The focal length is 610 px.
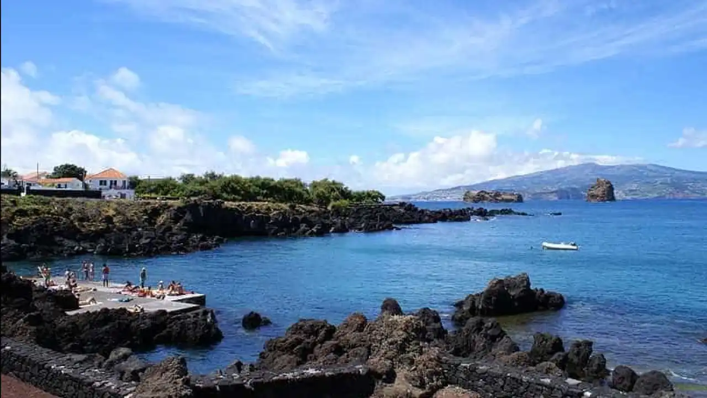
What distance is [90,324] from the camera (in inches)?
1040

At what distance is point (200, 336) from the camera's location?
28.8 m

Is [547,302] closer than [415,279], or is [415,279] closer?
[547,302]

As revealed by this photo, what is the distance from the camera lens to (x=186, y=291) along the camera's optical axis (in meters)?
42.9

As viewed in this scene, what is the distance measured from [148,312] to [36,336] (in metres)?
9.21

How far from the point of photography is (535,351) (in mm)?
26016

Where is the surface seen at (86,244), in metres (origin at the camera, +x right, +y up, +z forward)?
(-30.36, -5.19, 69.56)

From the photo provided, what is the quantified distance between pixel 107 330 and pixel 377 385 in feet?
51.6

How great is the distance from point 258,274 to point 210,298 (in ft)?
44.3

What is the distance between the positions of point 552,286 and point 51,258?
48.6m

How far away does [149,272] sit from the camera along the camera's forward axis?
179 ft

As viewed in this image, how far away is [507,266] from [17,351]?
2213 inches

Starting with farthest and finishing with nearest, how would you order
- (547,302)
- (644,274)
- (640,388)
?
(644,274) > (547,302) > (640,388)

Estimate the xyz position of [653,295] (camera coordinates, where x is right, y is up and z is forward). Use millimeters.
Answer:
(22863, -7354, 46594)

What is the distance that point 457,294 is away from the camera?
47.2 m

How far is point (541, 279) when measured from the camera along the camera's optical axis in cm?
5644

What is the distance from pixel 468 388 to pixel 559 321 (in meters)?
23.9

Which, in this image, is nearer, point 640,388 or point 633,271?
point 640,388

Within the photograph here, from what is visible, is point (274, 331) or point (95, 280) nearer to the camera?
point (274, 331)

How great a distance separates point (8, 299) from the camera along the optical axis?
24.6 metres

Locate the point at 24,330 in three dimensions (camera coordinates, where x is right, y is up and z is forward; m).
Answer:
(-11.62, -4.63, 21.53)

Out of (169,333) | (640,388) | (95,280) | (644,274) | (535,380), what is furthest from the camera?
(644,274)

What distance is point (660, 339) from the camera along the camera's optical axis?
105 feet
